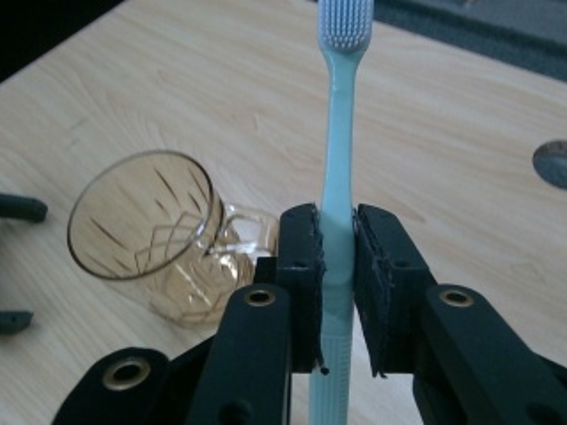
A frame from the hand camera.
Please report the distance between the lens and the point at (139, 305).
Answer:
~29.2cm
Which sits in front relative to the camera, the toothbrush near (339, 169) or the mug near (158, 241)?
Answer:
The toothbrush
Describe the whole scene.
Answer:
A pale blue-green toothbrush is gripped between two black jaws, with its bristles at the top of the view. To the left, a transparent amber cup with a handle and a cut pattern stands on a light wood-grain surface. Dark objects are partly visible at the edges.
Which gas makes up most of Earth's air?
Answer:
Nitrogen
how far the point at (23, 369) from the point at (139, 305)
Answer:
~8.7cm
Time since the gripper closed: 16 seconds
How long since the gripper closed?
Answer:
16 seconds
The mug near (158, 241) and the toothbrush near (339, 169): distance?
Answer:
~19.5cm
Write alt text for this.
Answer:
A toothbrush held in a black gripper beside a clear amber cup.
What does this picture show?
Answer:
A black two-fingered gripper holds a pale blue-green toothbrush upright near an amber glass cup on a light wood surface.
